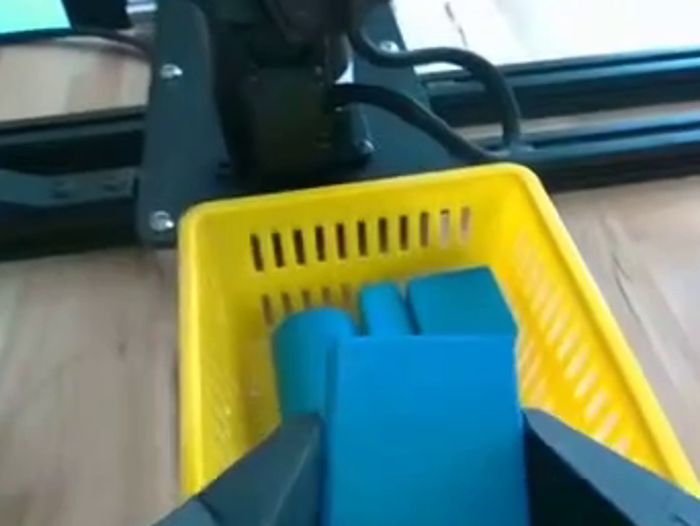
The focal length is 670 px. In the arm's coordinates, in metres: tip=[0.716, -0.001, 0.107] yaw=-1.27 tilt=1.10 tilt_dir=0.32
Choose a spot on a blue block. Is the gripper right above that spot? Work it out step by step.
Blue block: at (422, 447)
Where the gripper would land: (425, 437)
Offset right in the picture: about -0.002 m
Offset up in the picture: about -0.009 m
Picture right, in the arm's axes = (cos(yaw), sin(yaw)) = (cos(-1.27), sin(-1.27)) = (0.296, -0.955)
Picture up, in the arm's axes = (-sin(yaw), cos(yaw)) = (0.955, 0.296)
Move = offset right * picture right + offset up * picture up = -0.002 * (0.296, -0.955) + (-0.009) * (0.955, 0.296) = (-0.009, -0.001) m
Target = tip + move = (0.716, -0.001) + (-0.009, -0.001) = (0.707, -0.002) m
Distance to move = sqrt((-0.009)^2 + (-0.001)^2) = 0.009 m
Lined up (within 0.02 m)? 0.009 < 0.02, so yes
